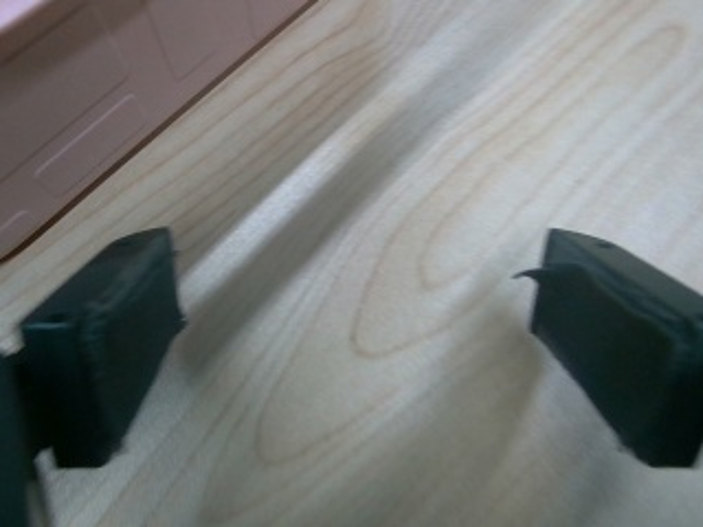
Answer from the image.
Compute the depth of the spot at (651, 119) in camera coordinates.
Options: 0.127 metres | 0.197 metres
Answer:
0.127 metres
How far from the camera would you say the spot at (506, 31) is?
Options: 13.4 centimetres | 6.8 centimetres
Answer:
13.4 centimetres
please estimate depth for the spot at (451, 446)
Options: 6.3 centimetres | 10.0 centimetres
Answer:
10.0 centimetres
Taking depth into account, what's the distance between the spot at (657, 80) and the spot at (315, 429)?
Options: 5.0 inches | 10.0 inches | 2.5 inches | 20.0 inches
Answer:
5.0 inches
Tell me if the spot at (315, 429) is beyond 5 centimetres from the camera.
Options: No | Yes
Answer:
Yes
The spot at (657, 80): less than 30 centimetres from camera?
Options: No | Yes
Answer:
Yes
